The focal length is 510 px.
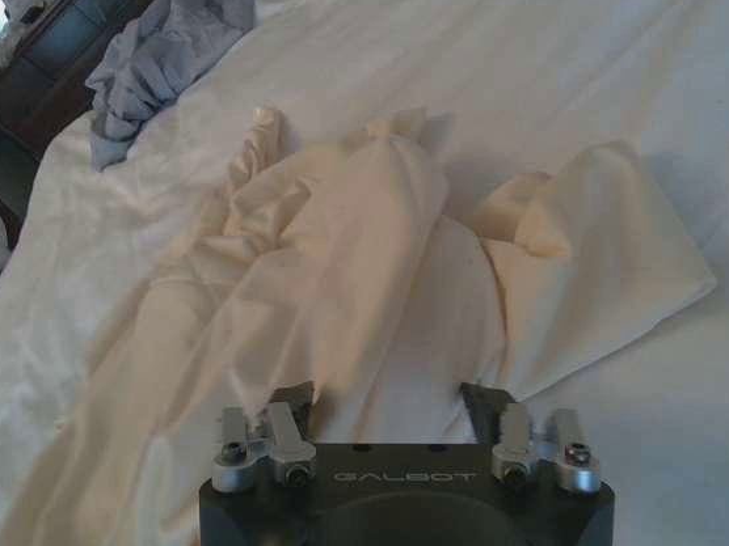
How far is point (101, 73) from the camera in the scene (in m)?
1.057

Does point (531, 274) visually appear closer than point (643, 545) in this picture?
No

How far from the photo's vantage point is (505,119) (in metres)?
0.340

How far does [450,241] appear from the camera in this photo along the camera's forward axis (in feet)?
0.794

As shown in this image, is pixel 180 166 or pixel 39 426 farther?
pixel 180 166

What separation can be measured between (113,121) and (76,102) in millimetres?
2126

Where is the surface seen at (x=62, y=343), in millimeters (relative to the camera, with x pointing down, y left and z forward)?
(82, 350, 587)

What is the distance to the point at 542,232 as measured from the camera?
230 millimetres

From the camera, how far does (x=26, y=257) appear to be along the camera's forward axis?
924 mm

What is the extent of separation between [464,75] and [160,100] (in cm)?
74.6

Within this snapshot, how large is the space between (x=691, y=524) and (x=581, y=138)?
0.202 m

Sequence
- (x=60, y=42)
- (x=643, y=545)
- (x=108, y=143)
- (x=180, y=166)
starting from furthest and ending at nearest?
1. (x=60, y=42)
2. (x=108, y=143)
3. (x=180, y=166)
4. (x=643, y=545)

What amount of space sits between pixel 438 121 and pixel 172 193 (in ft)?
1.306

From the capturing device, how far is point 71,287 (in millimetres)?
649

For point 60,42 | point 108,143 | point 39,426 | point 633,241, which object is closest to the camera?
point 633,241

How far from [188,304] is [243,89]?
456 mm

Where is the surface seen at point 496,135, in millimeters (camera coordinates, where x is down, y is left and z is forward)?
(-90, -86, 337)

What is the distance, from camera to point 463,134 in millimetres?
356

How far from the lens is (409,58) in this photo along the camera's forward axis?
18.66 inches

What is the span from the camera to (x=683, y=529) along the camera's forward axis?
0.582 feet

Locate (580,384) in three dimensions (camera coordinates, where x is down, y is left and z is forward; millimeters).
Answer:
(49, -94, 222)

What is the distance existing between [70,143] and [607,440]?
1477 millimetres

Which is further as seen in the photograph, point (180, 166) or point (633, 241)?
point (180, 166)
